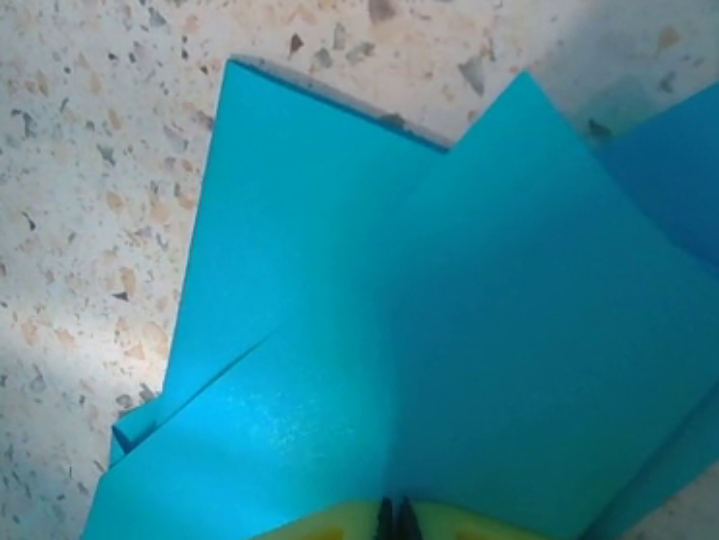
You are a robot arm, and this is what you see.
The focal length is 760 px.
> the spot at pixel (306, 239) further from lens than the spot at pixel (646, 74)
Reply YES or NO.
YES
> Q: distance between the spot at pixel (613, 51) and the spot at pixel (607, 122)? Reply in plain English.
Somewhere around 0.6 cm.
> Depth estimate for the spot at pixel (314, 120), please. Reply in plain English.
It's about 8.5 cm away.
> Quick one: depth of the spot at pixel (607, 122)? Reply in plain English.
Close to 6.9 cm.
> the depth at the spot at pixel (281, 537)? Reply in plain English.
8.0 cm or so.
